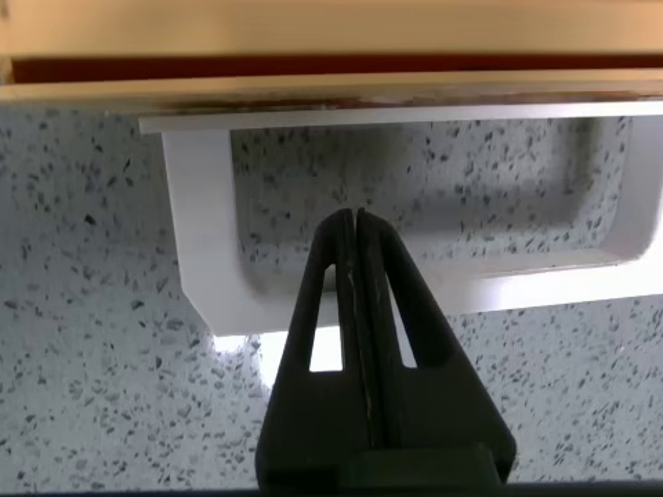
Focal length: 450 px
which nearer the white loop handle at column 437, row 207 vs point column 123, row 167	Point column 123, row 167.
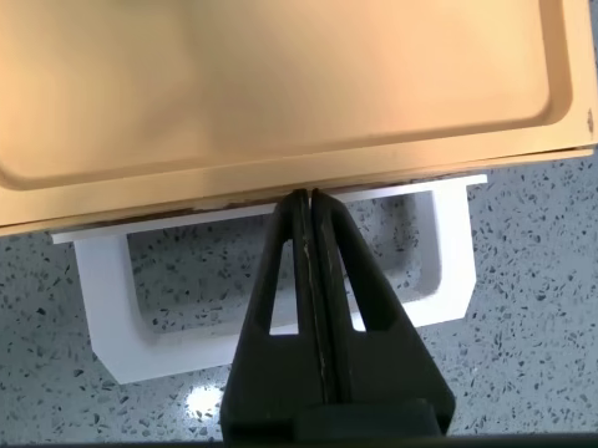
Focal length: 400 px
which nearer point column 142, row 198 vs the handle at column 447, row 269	Point column 142, row 198.
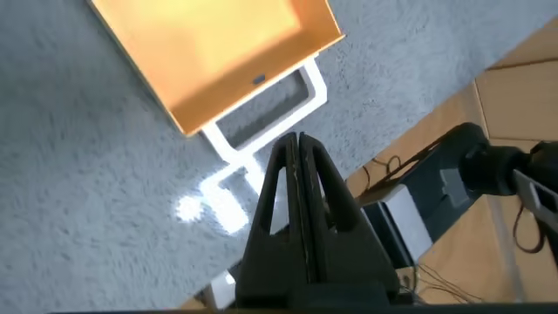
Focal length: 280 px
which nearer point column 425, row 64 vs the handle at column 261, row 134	The handle at column 261, row 134.
